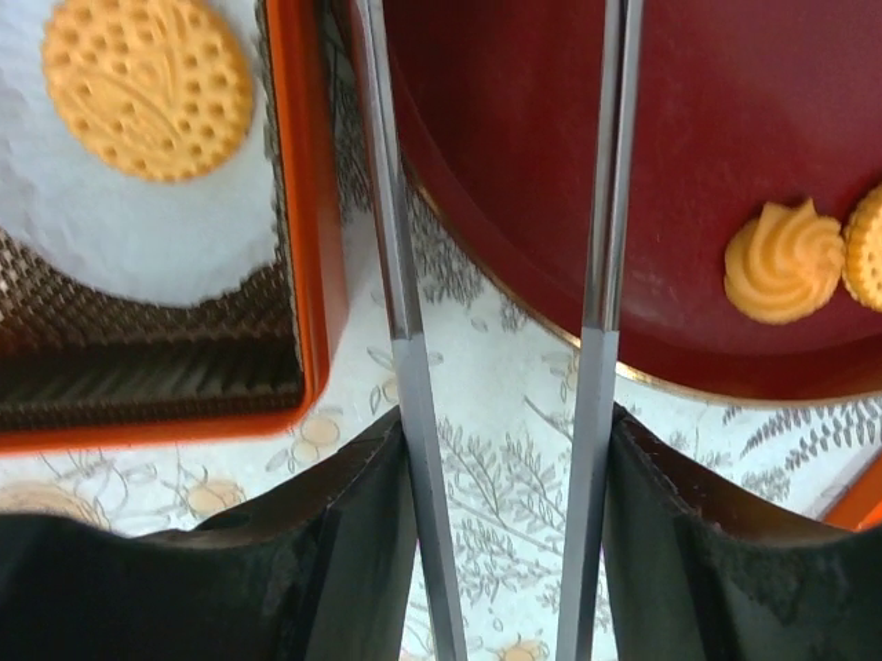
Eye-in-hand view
Putting the ridged swirl cookie @ <783, 254> and the round cookie @ <146, 69> in a lunchbox without changing their sideways order in the image, on which side does the round cookie @ <146, 69> end up: right or left?
left
If I want to set a napkin beside the ridged swirl cookie @ <783, 254> on the side facing the round cookie @ <146, 69>, which side of the ridged swirl cookie @ <783, 254> is that in the image, right or left?
left
Is the dark red plate @ <816, 95> less or more of a hazard to an arm working on the right side of the view than to one on the left?
more
Cropping away the upper part of the picture bit by bit, which of the ridged swirl cookie @ <783, 254> or the round cookie @ <146, 69> is the last to remain?
the ridged swirl cookie
